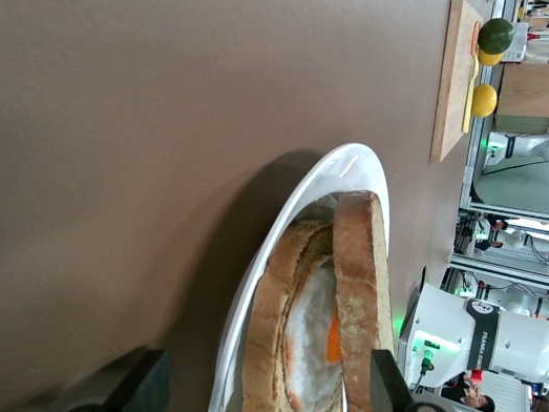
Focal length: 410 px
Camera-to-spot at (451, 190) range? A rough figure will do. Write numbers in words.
one hundred two centimetres
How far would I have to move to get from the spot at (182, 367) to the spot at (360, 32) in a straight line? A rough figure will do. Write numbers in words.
twenty-three centimetres
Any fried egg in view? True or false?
true
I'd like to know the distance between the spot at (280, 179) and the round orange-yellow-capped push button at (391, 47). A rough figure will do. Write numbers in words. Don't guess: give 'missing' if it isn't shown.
missing
